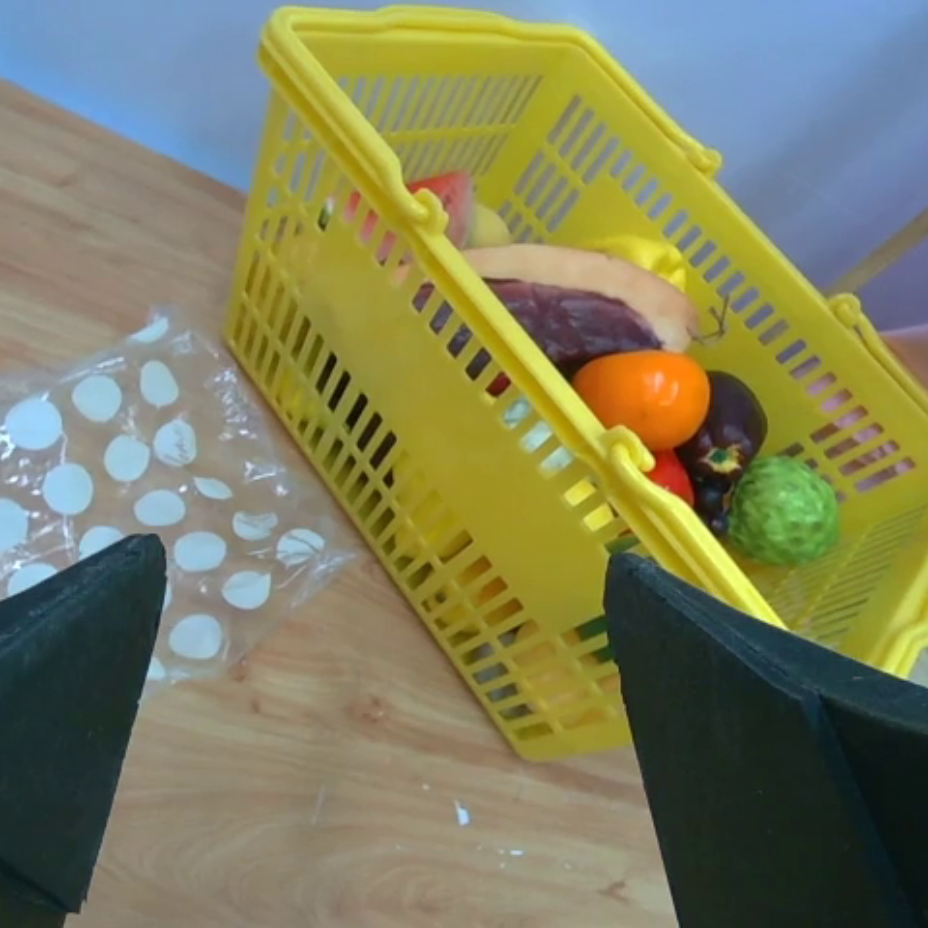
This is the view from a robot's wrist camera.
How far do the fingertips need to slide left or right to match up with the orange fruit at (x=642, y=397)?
14.8 cm to the right

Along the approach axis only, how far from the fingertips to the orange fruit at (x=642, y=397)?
24.1 cm

